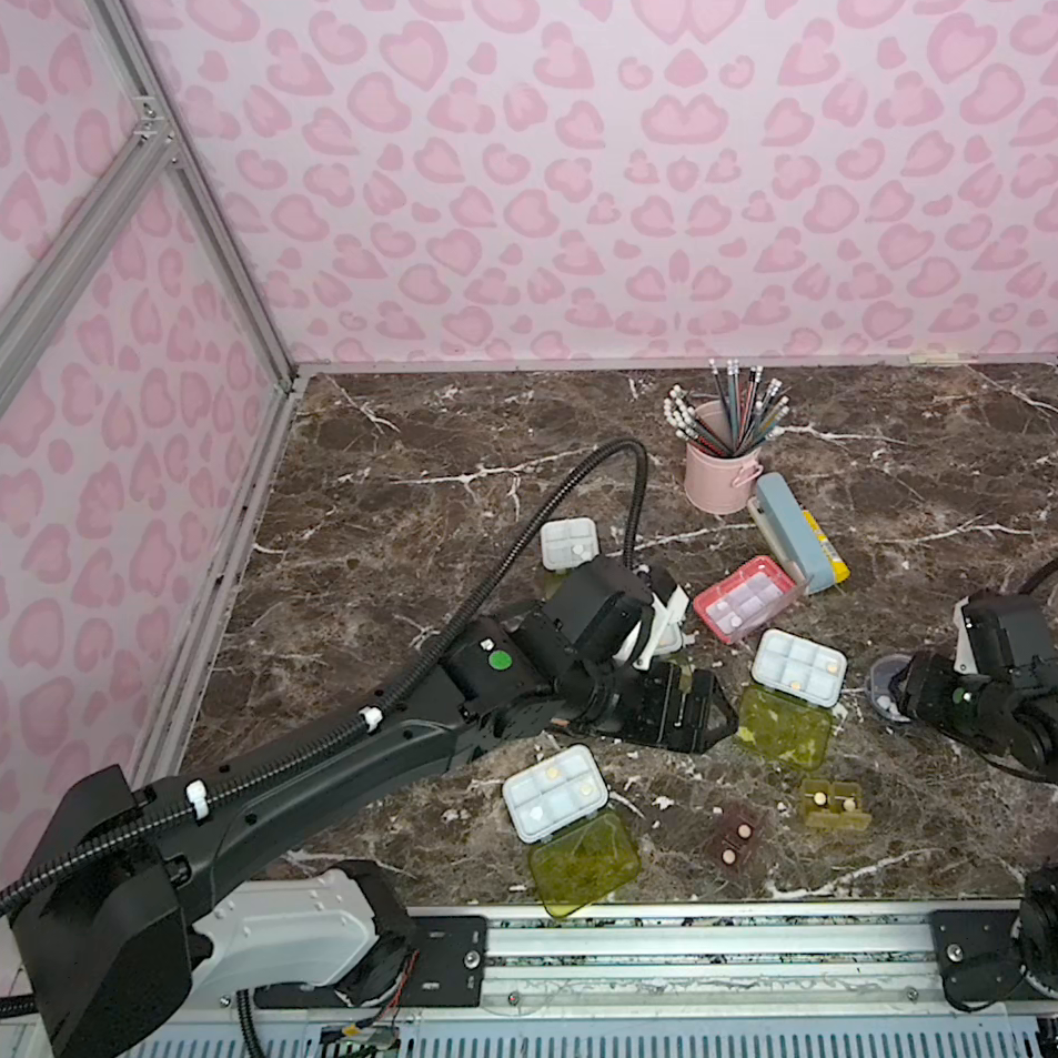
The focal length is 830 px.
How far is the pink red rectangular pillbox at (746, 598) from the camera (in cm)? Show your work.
Edge pixels: (704, 624), (788, 571)
Actual span ≈ 12.1 cm
Span in pixels = sqrt((788 - 704)^2 + (624 - 571)^2) = 99 px
Distance = focal length * actual span / span in pixels = 830 * 12.1 / 99 = 101.4 cm
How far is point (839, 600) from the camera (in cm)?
98.9
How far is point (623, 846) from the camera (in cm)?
81.7
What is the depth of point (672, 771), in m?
0.864
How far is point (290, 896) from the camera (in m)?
0.576
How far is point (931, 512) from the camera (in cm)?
106.9
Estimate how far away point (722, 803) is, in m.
0.843
